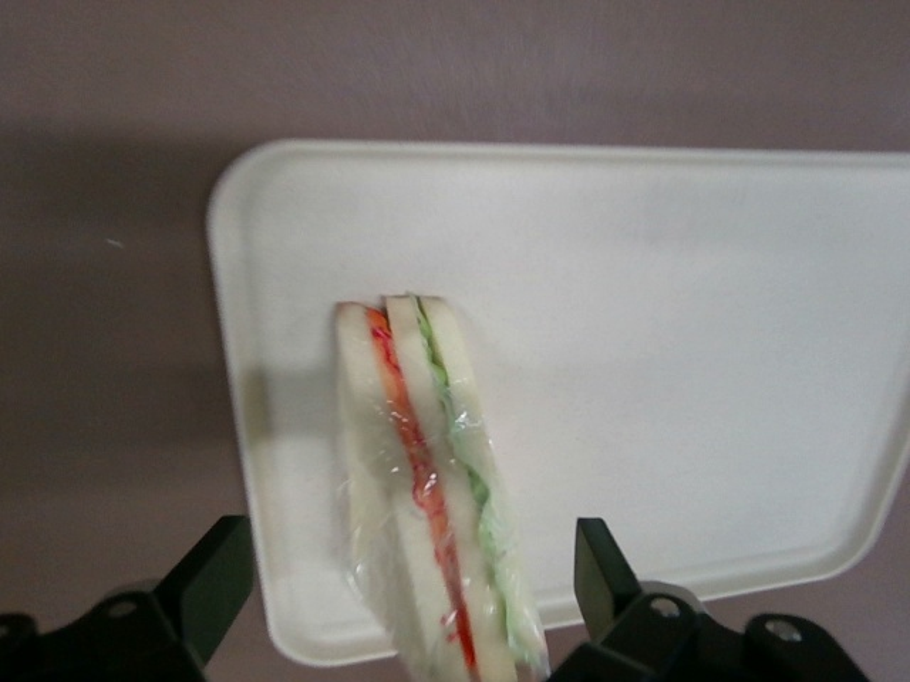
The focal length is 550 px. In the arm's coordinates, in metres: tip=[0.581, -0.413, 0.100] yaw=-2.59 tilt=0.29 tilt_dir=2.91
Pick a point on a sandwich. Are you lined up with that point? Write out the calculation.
Sandwich: pixel (427, 499)
Going straight down, the gripper lands at: (399, 447)
Error right in the picture: about 0.009 m
Error up in the picture: about -0.015 m
Picture right, in the arm's axes = (cos(yaw), sin(yaw)) = (cos(-2.59), sin(-2.59)) = (-0.852, -0.524)
Picture up, in the arm's axes = (-sin(yaw), cos(yaw)) = (0.524, -0.852)
Move = error right * picture right + error up * picture up = 0.009 * (-0.852, -0.524) + (-0.015) * (0.524, -0.852) = (-0.016, 0.008) m
Goal = tip + move = (0.581, -0.413) + (-0.016, 0.008) = (0.565, -0.405) m
Distance to move = sqrt((-0.016)^2 + 0.008^2) = 0.018 m
Lined up (within 0.02 m)? 0.018 < 0.02, so yes
